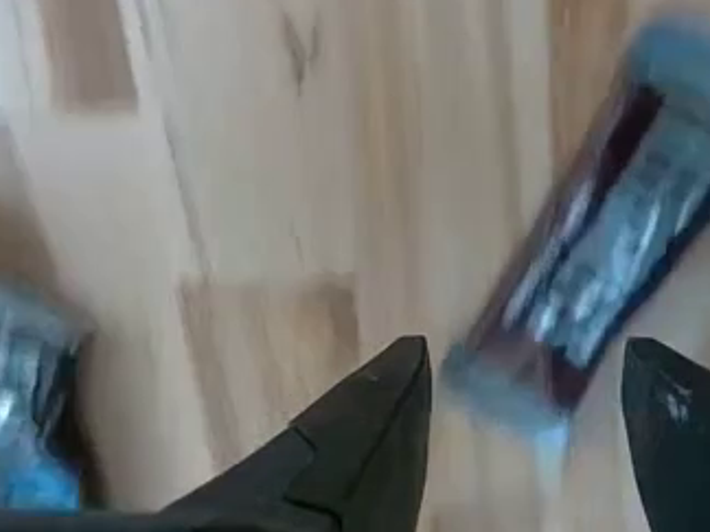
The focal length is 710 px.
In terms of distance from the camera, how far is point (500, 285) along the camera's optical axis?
149 mm

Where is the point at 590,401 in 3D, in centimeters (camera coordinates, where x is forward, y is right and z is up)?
(15.2, 5.2, -3.0)

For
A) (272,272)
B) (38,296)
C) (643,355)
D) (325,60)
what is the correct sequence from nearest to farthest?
(643,355), (325,60), (272,272), (38,296)

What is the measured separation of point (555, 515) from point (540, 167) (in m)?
0.084

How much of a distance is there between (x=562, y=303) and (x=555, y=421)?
0.030 m

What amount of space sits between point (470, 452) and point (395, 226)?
2.24 inches

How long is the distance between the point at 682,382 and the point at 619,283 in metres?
0.056

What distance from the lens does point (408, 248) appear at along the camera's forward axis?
153mm

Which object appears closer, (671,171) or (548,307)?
(671,171)

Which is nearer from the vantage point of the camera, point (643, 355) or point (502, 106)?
point (643, 355)

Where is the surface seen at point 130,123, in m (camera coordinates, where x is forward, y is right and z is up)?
(0.163, -0.048, 0.031)

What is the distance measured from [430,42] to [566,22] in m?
0.027

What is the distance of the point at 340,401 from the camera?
8.2cm

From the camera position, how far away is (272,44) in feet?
0.484

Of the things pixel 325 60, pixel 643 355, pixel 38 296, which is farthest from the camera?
pixel 38 296

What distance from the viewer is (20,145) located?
0.174 m

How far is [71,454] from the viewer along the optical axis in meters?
0.192

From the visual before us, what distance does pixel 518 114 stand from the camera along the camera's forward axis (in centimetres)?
13.7

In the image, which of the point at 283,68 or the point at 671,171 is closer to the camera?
the point at 671,171

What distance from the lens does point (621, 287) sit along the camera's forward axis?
137 mm

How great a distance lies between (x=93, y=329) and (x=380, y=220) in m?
0.080

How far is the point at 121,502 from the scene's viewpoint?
203 mm

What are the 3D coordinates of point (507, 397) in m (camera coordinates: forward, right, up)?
(0.158, 0.035, -0.030)
